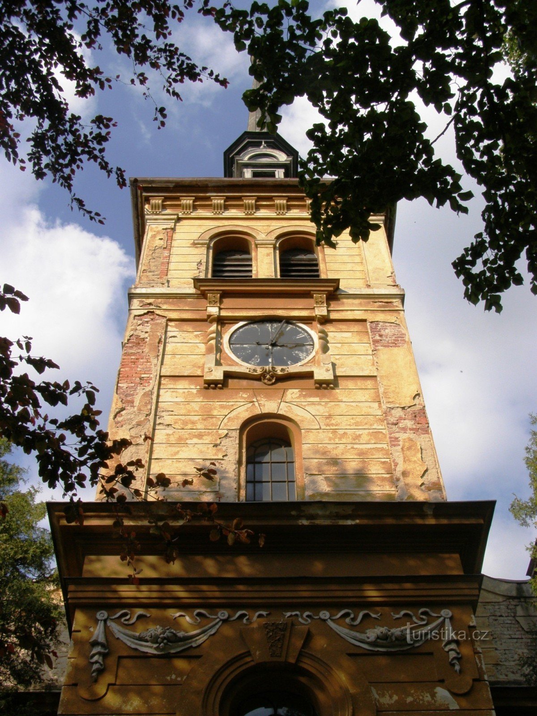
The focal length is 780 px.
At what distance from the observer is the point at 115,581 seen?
9.25 metres

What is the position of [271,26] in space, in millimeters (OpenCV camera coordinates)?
(39, -3880, 9117)

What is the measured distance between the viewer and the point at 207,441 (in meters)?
11.8

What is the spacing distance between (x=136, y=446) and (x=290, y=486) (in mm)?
2368

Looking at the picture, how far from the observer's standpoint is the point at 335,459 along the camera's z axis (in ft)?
37.9

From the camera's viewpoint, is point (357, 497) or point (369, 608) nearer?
point (369, 608)

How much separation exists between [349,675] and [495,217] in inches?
215

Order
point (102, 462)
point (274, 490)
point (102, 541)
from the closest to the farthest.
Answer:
point (102, 462) < point (102, 541) < point (274, 490)

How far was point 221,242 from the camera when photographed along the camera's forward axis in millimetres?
17688

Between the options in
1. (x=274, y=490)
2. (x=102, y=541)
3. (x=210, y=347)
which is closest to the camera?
(x=102, y=541)

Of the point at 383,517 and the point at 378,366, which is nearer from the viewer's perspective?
the point at 383,517

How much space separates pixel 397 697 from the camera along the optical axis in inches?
328

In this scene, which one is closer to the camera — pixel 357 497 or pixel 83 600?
pixel 83 600

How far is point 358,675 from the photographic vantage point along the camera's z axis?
8.49 metres

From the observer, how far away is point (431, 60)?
878cm

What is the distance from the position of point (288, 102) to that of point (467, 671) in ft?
22.1

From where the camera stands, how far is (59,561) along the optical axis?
10.1m

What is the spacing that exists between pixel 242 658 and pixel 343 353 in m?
6.36

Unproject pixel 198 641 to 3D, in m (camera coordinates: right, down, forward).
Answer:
(-0.79, 3.20, 8.78)

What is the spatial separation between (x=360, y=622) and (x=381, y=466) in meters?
2.91

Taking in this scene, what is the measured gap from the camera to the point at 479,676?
8523 mm

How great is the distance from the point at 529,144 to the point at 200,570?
632 cm

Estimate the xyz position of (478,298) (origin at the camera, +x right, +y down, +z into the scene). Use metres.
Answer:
(2.54, -0.72, 9.45)
